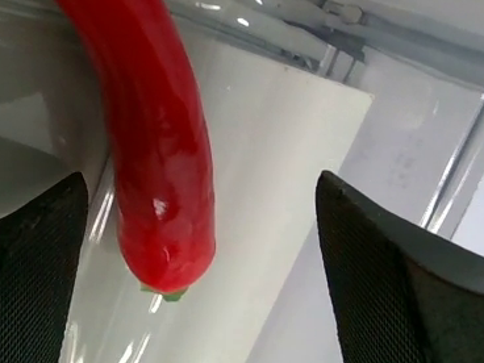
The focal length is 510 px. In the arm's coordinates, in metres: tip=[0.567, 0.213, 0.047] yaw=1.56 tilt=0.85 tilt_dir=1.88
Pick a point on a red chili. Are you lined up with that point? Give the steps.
Red chili: pixel (136, 51)
Where the gripper would land if lowered vertically: (196, 176)
Error right in the picture ≈ -0.017 m
Error up in the picture ≈ 0.048 m
Picture right, in the arm's axes = (cos(yaw), sin(yaw)) = (cos(1.56), sin(1.56)) = (0.011, 1.000)
Picture up, in the arm's axes = (-sin(yaw), cos(yaw)) = (-1.000, 0.011)
Move = error right * picture right + error up * picture up = -0.017 * (0.011, 1.000) + 0.048 * (-1.000, 0.011) = (-0.048, -0.016) m
Goal = tip + move = (0.567, 0.213) + (-0.048, -0.016) = (0.519, 0.197) m
Length of the move = sqrt((-0.048)^2 + (-0.016)^2) = 0.051 m
Lined up (within 0.02 m)? 0.051 >= 0.02, so no
